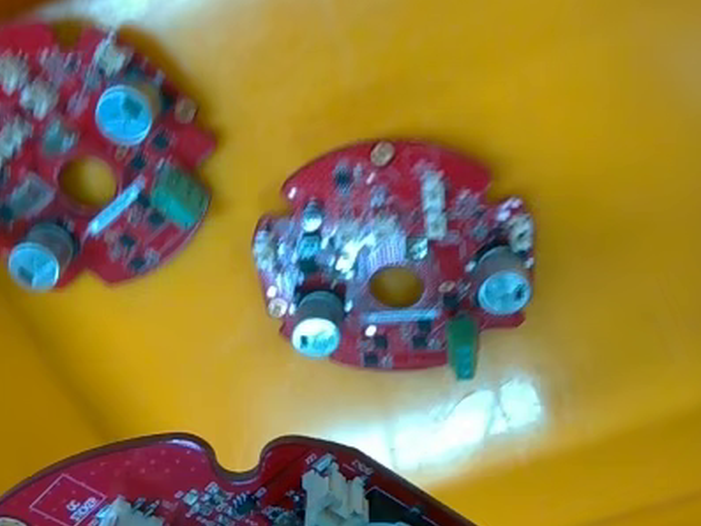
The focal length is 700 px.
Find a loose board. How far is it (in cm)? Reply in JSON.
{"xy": [398, 255], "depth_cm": 22.7}
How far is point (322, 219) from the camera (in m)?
0.220
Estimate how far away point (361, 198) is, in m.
0.217
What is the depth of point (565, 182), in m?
0.227
